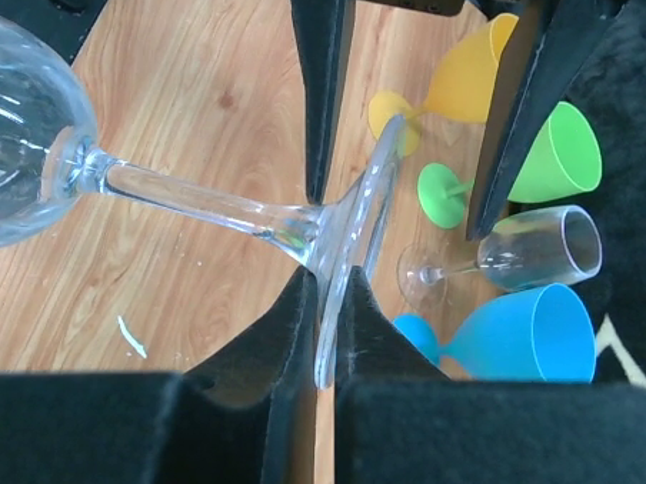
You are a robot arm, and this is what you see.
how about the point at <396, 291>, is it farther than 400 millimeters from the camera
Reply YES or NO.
YES.
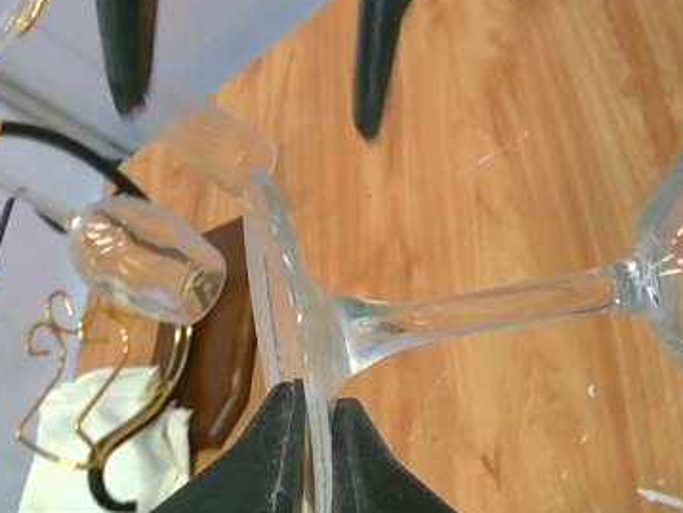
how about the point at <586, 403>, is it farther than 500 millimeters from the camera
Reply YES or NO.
NO.
